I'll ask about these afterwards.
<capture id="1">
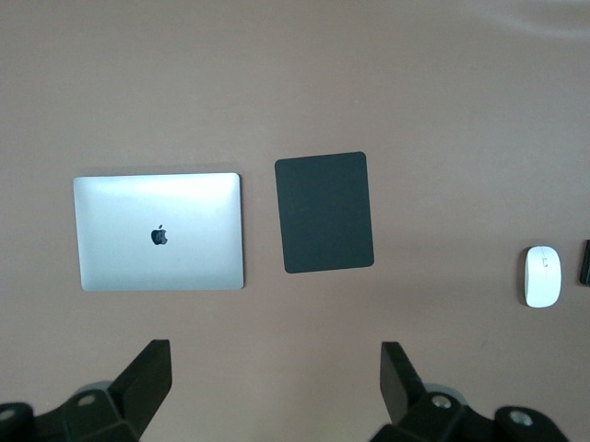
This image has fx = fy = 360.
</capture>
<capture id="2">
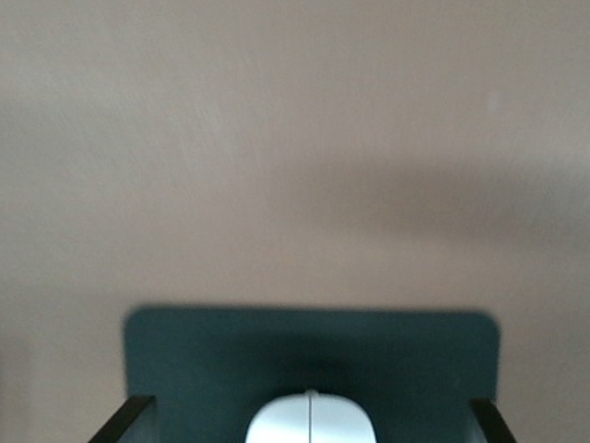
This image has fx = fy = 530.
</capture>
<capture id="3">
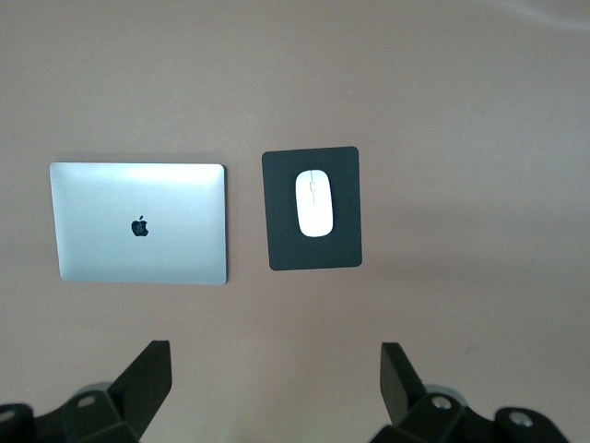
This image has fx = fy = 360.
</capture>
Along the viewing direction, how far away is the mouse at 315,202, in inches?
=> I'd estimate 23.3 in.
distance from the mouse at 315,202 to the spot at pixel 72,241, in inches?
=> Estimated: 17.2 in.
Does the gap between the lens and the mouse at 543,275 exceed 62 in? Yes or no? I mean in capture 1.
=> no
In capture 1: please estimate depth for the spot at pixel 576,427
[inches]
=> I'd estimate 26.7 in.
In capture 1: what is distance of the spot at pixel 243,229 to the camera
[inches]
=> Roughly 25.7 in.
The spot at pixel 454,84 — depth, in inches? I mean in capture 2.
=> 8.3 in, roughly.
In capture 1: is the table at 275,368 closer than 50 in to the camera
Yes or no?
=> yes
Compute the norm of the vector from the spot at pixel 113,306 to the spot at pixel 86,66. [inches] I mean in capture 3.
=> It's about 16.5 in.
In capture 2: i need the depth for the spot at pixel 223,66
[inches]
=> It's about 8.6 in away.
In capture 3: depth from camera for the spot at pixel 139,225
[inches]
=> It's about 24.6 in away.
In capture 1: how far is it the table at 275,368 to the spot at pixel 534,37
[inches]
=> That's roughly 29.8 in.
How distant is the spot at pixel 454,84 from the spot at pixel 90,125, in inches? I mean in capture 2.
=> Somewhere around 6.0 in.
